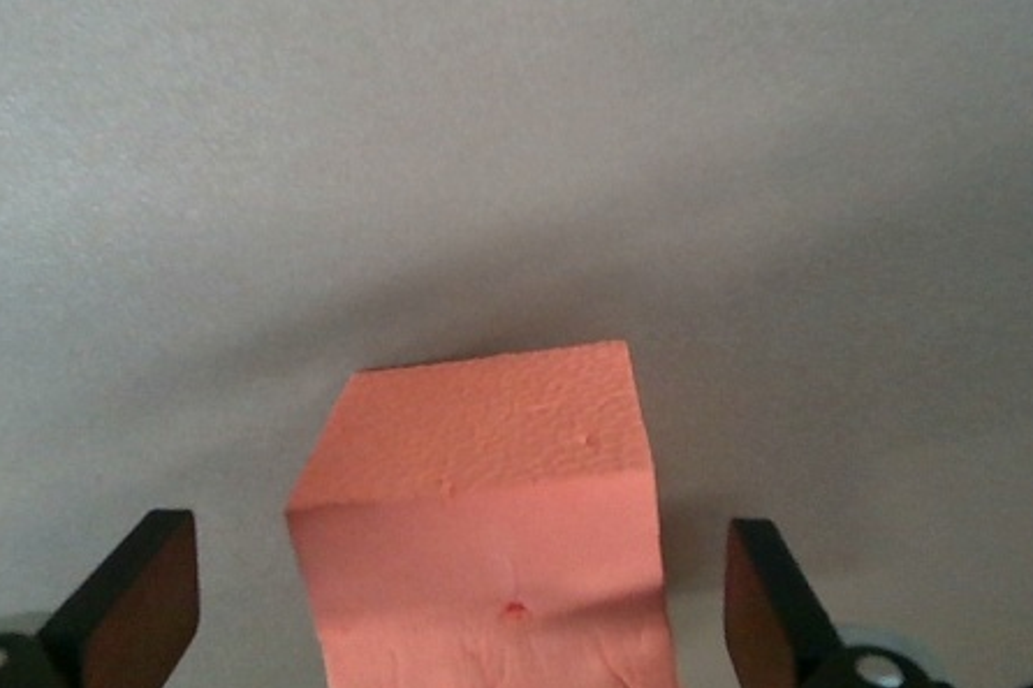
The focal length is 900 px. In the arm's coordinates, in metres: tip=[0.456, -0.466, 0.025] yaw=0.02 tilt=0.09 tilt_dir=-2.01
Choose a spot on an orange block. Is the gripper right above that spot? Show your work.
Orange block: at (473, 508)
Going straight down, the gripper lands at: (462, 569)
Error right in the picture ≈ 0.005 m
Error up in the picture ≈ 0.026 m
Picture right, in the arm's axes = (cos(yaw), sin(yaw)) = (cos(0.02), sin(0.02)) = (1.000, 0.020)
Picture up, in the arm's axes = (-sin(yaw), cos(yaw)) = (-0.020, 1.000)
Move = error right · picture right + error up · picture up = 0.005 · (1.000, 0.020) + 0.026 · (-0.020, 1.000) = (0.004, 0.026) m
Target = tip + move = (0.456, -0.466) + (0.004, 0.026) = (0.460, -0.440) m
Length of the move = √(0.004² + 0.026²) = 0.026 m
Lined up (within 0.02 m)? 0.026 ≥ 0.02, so no
